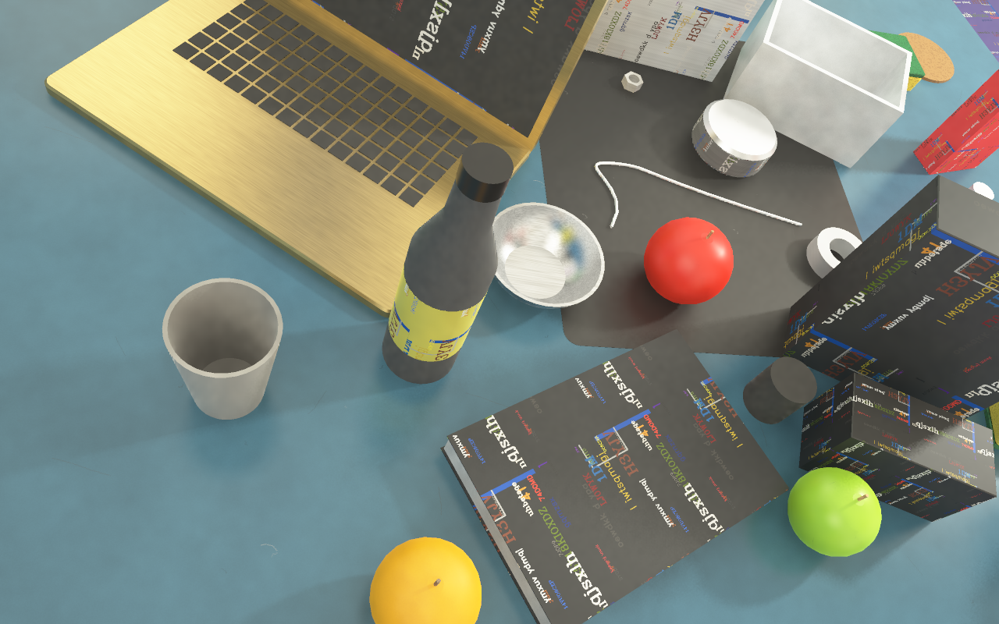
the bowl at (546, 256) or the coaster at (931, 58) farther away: coaster
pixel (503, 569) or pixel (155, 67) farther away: pixel (155, 67)
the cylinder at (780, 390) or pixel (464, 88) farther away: pixel (464, 88)
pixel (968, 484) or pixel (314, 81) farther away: pixel (314, 81)
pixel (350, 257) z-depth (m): 0.647
